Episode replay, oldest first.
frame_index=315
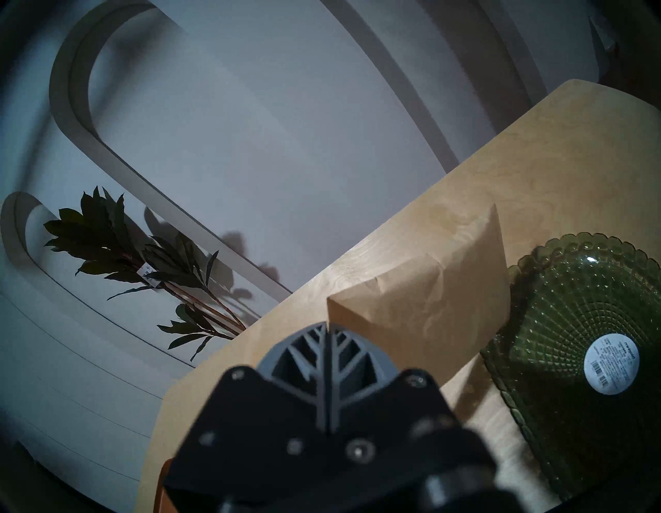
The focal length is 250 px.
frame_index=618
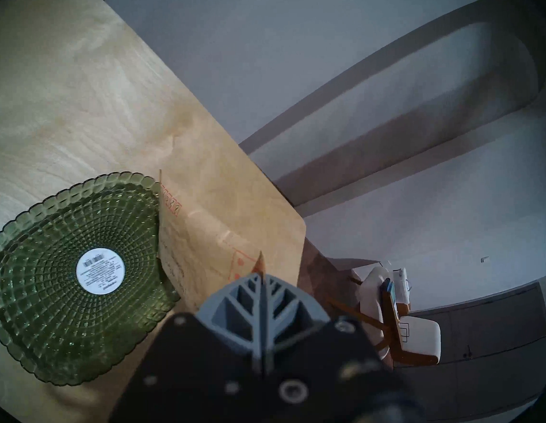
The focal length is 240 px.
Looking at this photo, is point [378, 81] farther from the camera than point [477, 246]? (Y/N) N
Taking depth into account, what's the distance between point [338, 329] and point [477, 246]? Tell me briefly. Roughly 2750 millimeters.
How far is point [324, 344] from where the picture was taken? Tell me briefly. About 66 millimeters from the camera.
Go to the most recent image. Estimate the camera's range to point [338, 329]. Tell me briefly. 72 millimeters or so.
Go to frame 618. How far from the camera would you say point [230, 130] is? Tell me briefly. 1446 millimeters, roughly.
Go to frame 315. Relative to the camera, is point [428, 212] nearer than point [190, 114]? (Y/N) Y
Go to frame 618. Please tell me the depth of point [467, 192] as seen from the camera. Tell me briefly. It's roughly 1436 millimeters from the lens.
